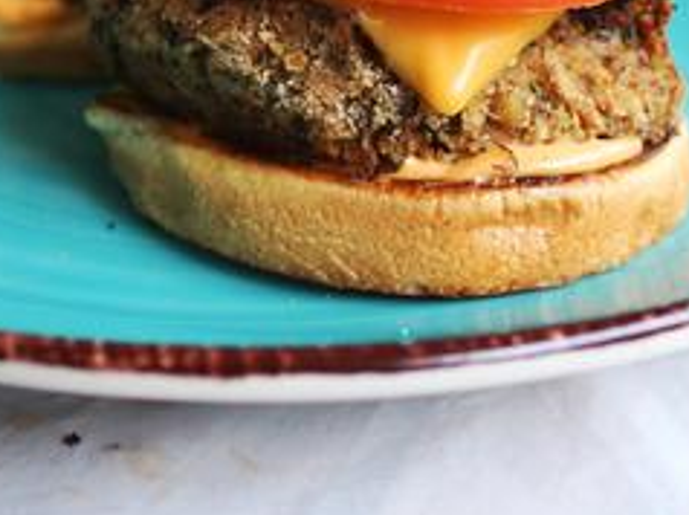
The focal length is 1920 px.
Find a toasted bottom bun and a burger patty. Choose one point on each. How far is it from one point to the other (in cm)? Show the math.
Toasted bottom bun: at (395, 215), depth ≈ 33.0 cm
Burger patty: at (351, 88), depth ≈ 33.4 cm
Difference in the image plane ≈ 2.3 cm
Depth difference = 33.4 − 33.0 = 0.4 cm
Straight-line distance = √(difference in the image plane² + depth difference²) = √(2.3² + 0.4²) = 2.3 cm
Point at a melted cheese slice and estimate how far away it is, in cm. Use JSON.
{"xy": [389, 27], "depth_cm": 33.1}
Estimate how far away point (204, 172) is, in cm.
34.6
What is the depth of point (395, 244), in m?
0.33
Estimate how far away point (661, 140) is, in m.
0.35
